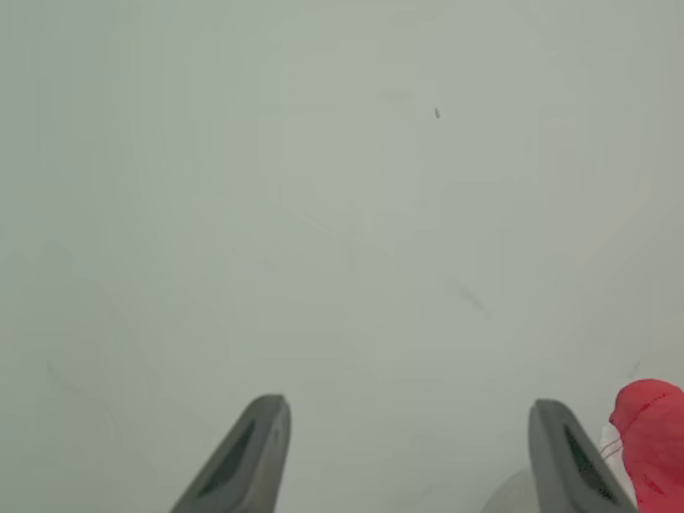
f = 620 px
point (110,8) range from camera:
58 centimetres.
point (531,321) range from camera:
57 centimetres.
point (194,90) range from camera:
58 centimetres.
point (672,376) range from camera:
56 centimetres.
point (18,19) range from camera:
60 centimetres.
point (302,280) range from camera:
60 centimetres.
